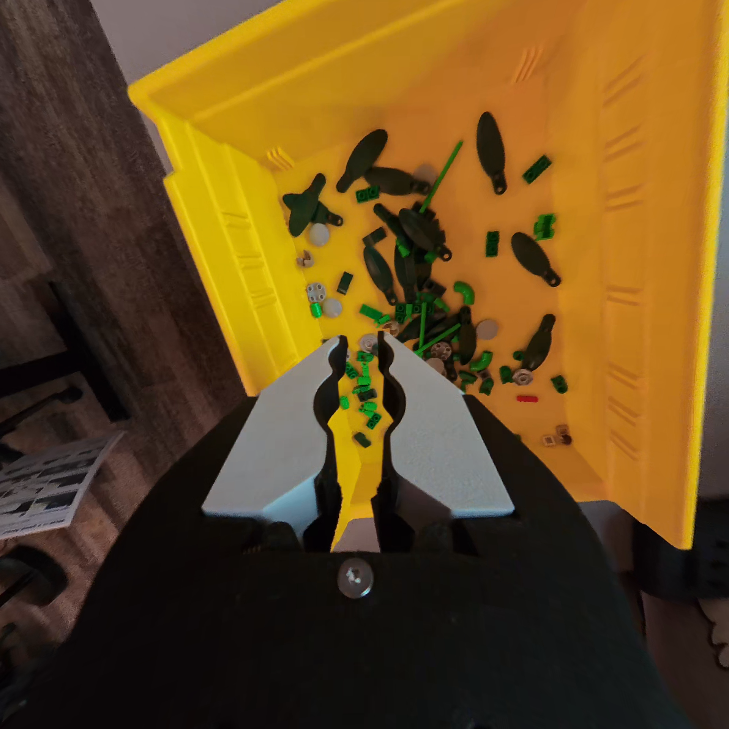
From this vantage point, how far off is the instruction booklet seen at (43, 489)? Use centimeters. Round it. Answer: 81 centimeters
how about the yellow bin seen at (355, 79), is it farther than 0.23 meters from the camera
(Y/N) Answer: N
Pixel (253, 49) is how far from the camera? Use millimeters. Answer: 124 millimeters
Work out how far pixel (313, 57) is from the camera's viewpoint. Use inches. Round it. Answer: 5 inches
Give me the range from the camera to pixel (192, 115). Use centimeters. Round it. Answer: 15 centimeters
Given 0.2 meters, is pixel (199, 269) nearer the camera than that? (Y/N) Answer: Y
